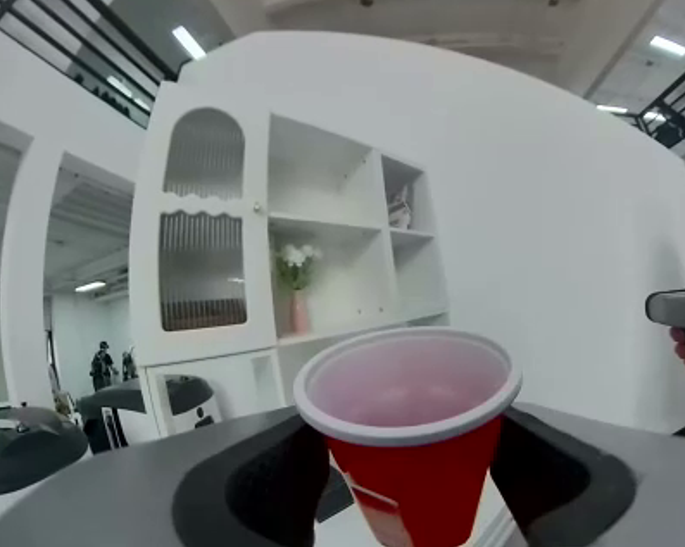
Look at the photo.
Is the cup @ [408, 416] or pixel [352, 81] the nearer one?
the cup @ [408, 416]
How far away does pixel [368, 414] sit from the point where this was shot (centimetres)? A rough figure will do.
11cm
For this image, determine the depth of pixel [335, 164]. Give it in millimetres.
1001mm
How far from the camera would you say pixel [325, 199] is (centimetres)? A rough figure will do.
104cm
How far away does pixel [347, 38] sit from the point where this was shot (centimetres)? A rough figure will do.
158cm
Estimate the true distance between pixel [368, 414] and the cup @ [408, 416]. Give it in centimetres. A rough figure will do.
2cm
